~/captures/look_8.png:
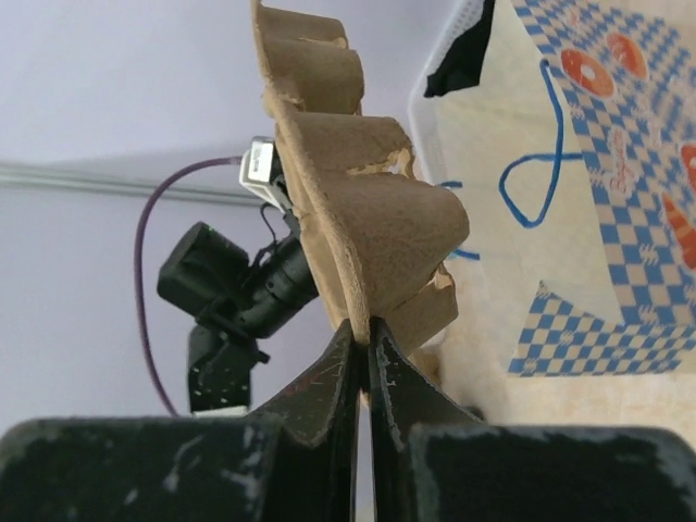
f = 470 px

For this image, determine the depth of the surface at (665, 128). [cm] 31.5 cm
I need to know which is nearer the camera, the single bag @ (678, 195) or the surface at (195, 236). the single bag @ (678, 195)
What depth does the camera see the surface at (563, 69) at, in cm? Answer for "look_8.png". 30.3 cm
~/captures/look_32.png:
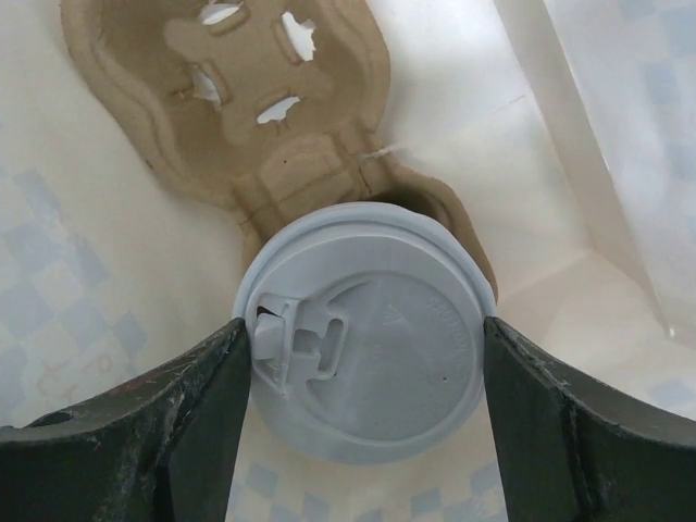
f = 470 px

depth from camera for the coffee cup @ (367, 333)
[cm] 14.0 cm
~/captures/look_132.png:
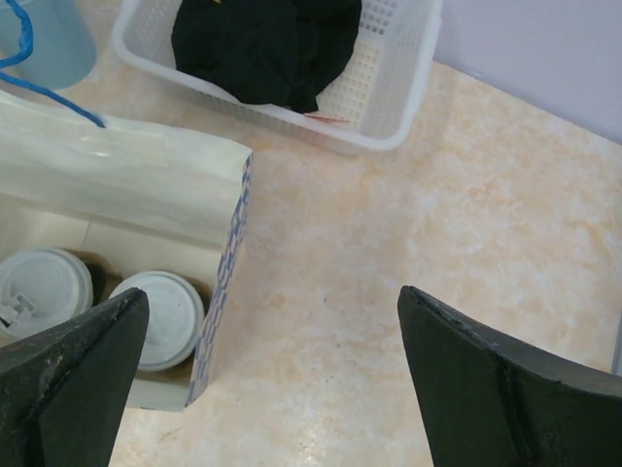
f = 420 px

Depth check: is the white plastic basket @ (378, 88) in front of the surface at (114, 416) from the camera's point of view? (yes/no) no
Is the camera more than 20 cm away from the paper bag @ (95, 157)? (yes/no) yes
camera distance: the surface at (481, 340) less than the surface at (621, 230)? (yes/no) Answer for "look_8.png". no
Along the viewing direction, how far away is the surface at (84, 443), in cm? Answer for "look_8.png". 3.4 cm
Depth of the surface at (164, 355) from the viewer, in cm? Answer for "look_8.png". 98.6 cm
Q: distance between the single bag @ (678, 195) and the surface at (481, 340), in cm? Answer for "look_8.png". 55.6 cm
